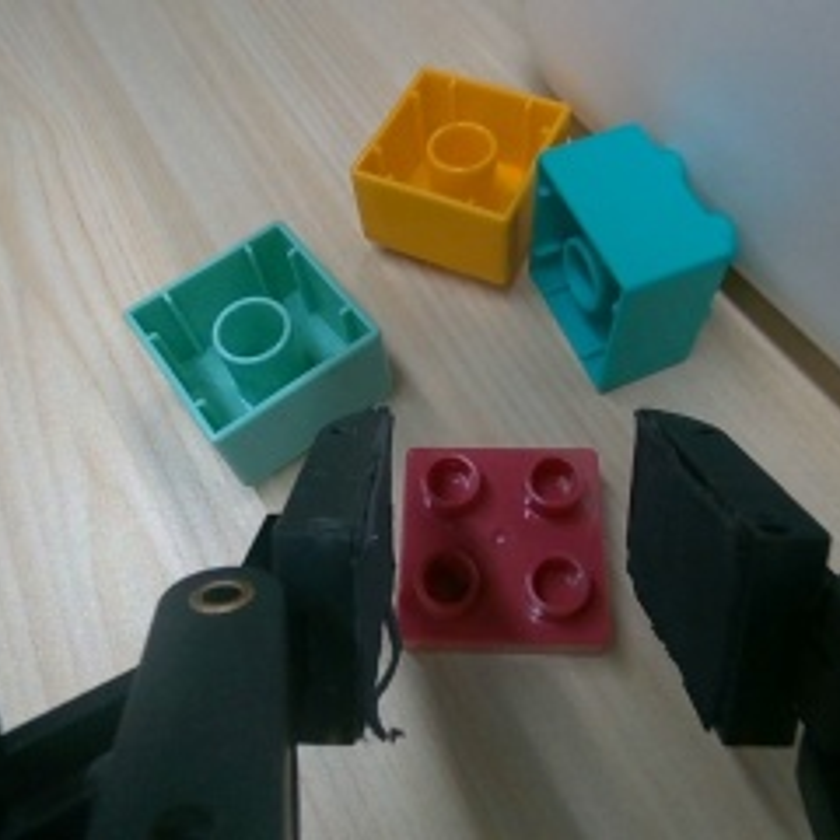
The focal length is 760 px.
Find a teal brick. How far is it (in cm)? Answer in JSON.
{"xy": [624, 246], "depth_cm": 11.8}
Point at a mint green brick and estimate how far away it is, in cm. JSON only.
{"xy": [253, 348], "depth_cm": 13.3}
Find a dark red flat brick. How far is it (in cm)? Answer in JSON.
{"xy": [509, 561], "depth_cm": 10.7}
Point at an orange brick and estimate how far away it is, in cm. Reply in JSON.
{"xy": [460, 166], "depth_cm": 14.9}
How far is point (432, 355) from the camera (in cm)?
14.6
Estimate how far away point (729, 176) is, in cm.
12.6
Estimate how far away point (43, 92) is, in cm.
18.8
